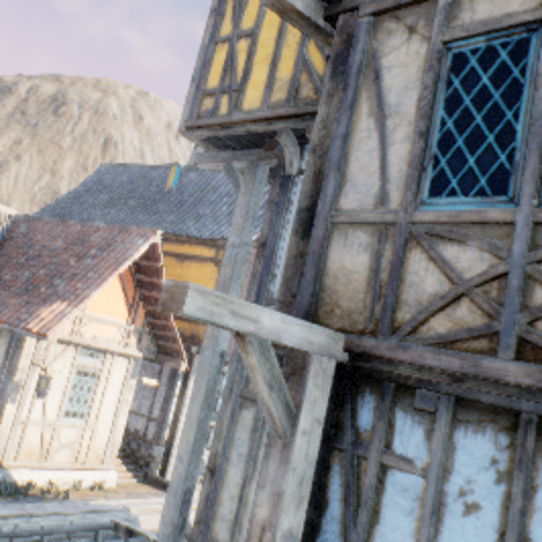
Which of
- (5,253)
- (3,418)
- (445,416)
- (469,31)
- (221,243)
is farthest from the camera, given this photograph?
(221,243)

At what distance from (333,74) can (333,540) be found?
12.3 ft

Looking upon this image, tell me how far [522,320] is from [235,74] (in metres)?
6.47

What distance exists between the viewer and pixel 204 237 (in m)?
18.7

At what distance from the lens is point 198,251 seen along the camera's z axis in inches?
755

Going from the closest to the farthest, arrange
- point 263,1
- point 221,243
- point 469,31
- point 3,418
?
point 469,31, point 263,1, point 3,418, point 221,243

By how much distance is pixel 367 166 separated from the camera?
5213 mm

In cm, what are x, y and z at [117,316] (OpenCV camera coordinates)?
(-392, 109, 1626)

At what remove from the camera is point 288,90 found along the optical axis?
8572 mm

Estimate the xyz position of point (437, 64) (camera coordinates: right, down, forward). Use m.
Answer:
(1.24, -1.59, 4.97)

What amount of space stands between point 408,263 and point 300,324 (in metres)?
0.89

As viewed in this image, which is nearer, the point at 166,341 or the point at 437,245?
the point at 437,245

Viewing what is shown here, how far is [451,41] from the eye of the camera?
4945 mm

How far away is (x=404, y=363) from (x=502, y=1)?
2.69 metres

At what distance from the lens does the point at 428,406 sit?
453 centimetres

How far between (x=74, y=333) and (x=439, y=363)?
12.1 m

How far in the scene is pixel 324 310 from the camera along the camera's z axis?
5.14 metres

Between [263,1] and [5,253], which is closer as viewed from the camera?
[263,1]

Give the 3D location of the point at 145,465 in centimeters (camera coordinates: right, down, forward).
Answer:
(-363, 539, 1875)

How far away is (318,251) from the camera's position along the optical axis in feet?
17.3

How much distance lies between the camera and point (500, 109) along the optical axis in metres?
4.54

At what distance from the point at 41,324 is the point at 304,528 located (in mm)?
9976

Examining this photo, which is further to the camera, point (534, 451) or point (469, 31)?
point (469, 31)
